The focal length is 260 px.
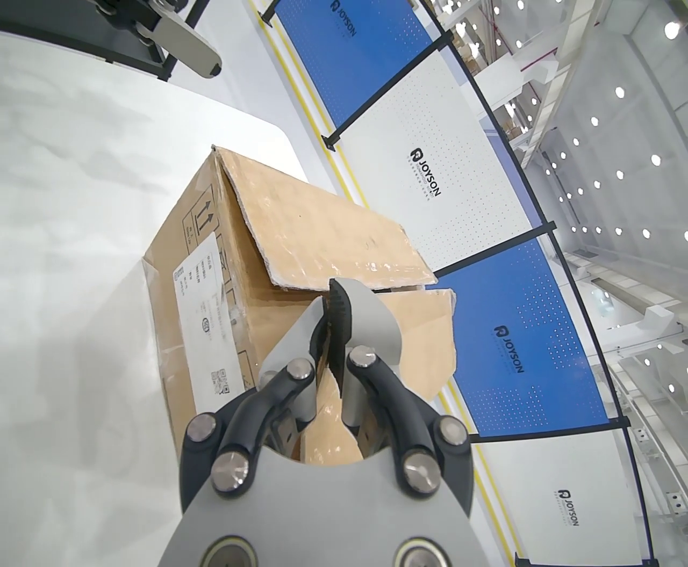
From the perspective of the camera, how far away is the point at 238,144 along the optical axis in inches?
17.82

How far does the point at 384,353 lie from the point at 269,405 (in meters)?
0.045

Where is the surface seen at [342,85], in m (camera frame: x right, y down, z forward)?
(0.072, -1.701, 2.056)

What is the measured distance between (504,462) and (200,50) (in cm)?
296.8

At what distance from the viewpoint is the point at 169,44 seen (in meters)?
0.161

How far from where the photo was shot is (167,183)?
1.049ft

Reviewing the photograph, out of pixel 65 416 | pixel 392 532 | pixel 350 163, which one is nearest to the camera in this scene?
pixel 392 532

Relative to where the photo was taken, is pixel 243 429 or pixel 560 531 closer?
pixel 243 429

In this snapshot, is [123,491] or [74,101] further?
[74,101]

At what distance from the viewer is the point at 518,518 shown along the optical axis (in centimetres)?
212.5

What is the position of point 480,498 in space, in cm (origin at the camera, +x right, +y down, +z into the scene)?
(122.2, 173.2, 207.1)

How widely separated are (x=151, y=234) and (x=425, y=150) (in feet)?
6.932

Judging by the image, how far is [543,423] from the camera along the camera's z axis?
1.874m

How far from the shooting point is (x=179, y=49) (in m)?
0.166

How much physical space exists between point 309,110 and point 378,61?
0.680 metres

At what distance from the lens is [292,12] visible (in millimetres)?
2067

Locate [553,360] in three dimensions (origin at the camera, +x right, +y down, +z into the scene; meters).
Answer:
(1.561, 0.506, 1.755)

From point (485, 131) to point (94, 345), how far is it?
222.8 cm

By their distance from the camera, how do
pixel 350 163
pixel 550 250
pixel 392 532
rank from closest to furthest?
pixel 392 532
pixel 550 250
pixel 350 163

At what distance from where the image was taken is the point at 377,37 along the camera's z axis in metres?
1.791

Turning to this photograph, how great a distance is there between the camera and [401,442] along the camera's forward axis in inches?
2.53

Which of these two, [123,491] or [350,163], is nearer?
[123,491]

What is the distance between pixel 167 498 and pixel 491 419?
8.392ft
